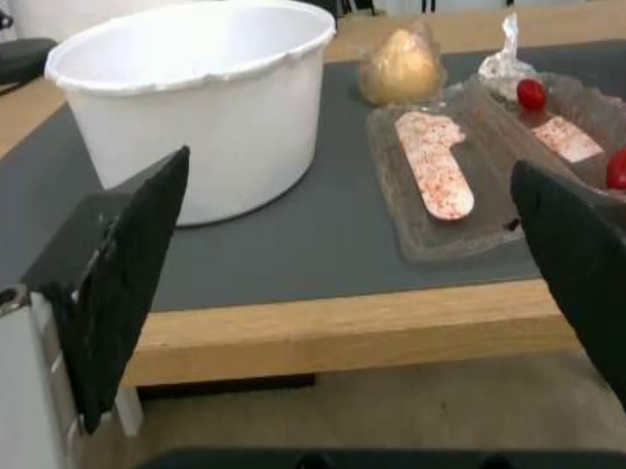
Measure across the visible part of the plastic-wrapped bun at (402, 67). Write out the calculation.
Actual span ≈ 8.9 cm
Endpoints: (359, 82), (438, 55)
Span in the image = √((438 − 359)² + (82 − 55)²) = 83 px
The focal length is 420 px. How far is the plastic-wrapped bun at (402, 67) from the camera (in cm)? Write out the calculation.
Distance from the camera = focal length × actual span / span in the image = 420 × 8.9 / 83 = 45.0 cm
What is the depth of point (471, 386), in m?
1.20
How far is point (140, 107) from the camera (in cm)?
26.6
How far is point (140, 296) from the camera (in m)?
0.10
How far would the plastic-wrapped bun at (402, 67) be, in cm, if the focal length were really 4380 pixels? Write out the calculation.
Distance from the camera = focal length × actual span / span in the image = 4380 × 8.9 / 83 = 469.7 cm
